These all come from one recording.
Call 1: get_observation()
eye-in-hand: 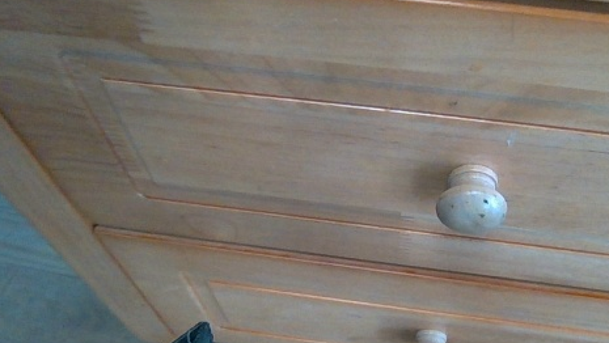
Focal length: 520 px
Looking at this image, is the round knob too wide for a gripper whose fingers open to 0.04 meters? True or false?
False

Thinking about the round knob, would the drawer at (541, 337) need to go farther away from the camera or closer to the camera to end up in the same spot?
Closer

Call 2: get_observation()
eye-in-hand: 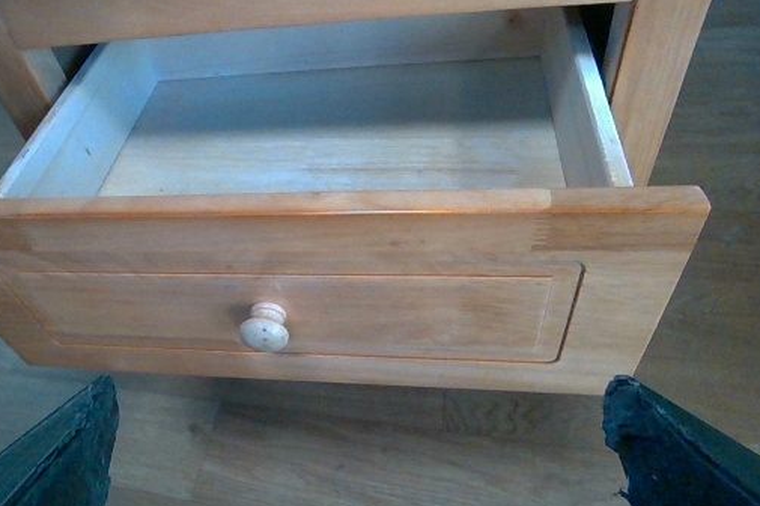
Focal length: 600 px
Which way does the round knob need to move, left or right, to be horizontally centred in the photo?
Right

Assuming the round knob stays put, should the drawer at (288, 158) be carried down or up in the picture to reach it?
Down

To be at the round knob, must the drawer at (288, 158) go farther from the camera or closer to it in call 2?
Closer

